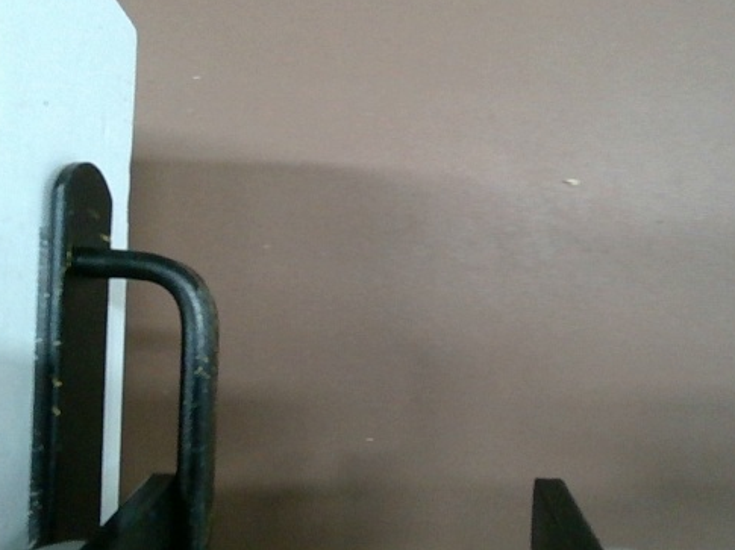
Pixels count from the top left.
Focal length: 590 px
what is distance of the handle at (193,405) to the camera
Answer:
approximately 136 millimeters
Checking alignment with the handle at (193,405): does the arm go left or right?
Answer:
left
